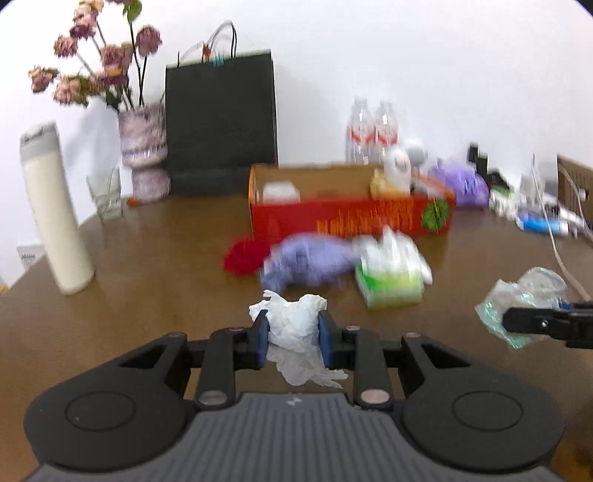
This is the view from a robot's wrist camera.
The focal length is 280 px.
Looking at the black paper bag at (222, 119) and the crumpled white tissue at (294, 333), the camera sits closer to the crumpled white tissue.
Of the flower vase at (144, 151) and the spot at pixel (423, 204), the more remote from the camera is the flower vase at (144, 151).
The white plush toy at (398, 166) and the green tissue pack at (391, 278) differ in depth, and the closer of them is the green tissue pack.
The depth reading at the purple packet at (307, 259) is 27 centimeters.
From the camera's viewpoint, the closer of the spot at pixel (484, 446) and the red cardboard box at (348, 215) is the spot at pixel (484, 446).
